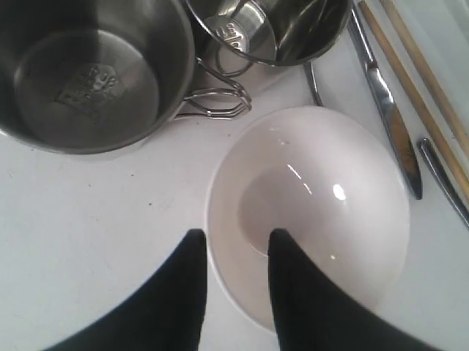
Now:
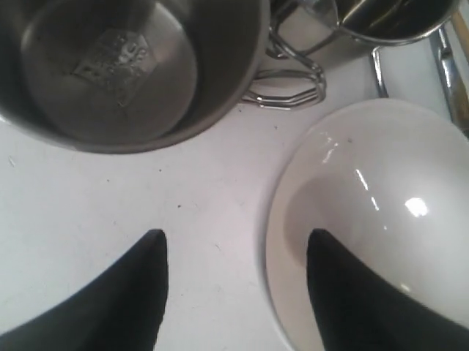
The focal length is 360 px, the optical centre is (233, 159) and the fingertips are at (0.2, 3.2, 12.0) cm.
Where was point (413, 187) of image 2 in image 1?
[336, 176]
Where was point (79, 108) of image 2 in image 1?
[63, 128]
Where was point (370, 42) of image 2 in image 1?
[277, 65]
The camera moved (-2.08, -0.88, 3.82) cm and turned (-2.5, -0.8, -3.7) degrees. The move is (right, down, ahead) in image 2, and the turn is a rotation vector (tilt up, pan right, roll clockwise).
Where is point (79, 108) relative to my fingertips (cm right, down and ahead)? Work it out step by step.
In image 1: (63, 128)
Lens distortion: small
With the camera's turn undone = (63, 128) rotated by (2.5, 0.8, 3.7) degrees = (71, 102)
Disparity in x = 71 − 79 = -8 px, too small to triangulate
Depth by eye ≈ 16.0 cm
Right of the camera = (x − centre x) × depth / focal length = (79 − 233) × 16.0 / 360 = -6.8 cm
Down from the camera = (y − centre y) × depth / focal length = (108 − 159) × 16.0 / 360 = -2.3 cm
Offset = (right, down, depth) − fingertips = (-6.8, -2.3, 16.0) − (0.2, 3.2, 12.0) = (-7.0, -5.5, 4.0) cm
Between the fingers? no
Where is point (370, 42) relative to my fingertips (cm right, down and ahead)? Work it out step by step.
In image 1: (277, 65)
Lens distortion: small
With the camera's turn undone = (277, 65) rotated by (2.5, 0.8, 3.7) degrees = (289, 51)
Disparity in x = 289 − 370 = -81 px
Pixels from centre = 289 − 233 = 56 px
Depth = (focal length × move right − pixels from centre × move ahead) / disparity = (360 × (-2.08) − 56 × 3.82) / (-81) = (-748.8 − 213.92) / (-81) = -962.72 / (-81) = 11.9 cm
Right of the camera = (x − centre x) × depth / focal length = (370 − 233) × 11.9 / 360 = 4.5 cm
Down from the camera = (y − centre y) × depth / focal length = (42 − 159) × 11.9 / 360 = -3.9 cm
Offset = (right, down, depth) − fingertips = (4.5, -3.9, 11.9) − (0.2, 3.2, 12.0) = (4.3, -7.1, -0.1) cm
Between the fingers? no
